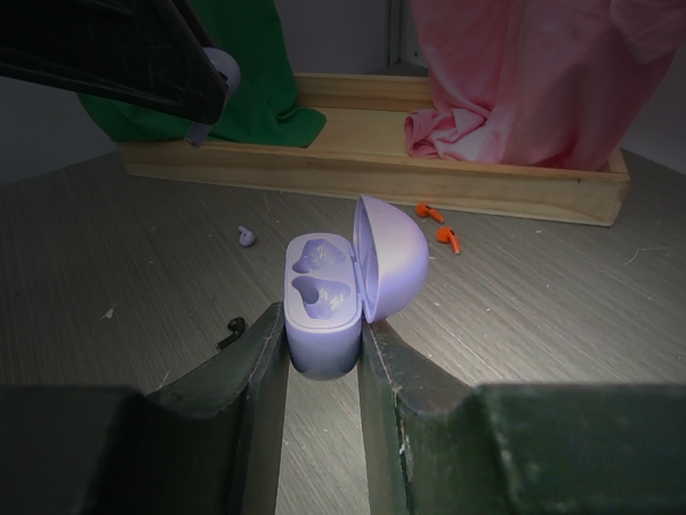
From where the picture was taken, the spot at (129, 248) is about 0.46 m away.
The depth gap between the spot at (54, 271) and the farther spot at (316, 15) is 0.31 m.
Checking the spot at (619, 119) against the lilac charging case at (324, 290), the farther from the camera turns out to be the spot at (619, 119).
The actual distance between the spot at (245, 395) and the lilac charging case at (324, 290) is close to 0.05 m.
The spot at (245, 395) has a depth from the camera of 0.08 m.
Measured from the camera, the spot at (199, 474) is 0.05 m away.
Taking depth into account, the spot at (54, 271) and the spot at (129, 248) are 0.07 m apart.
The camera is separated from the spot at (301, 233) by 0.46 m.
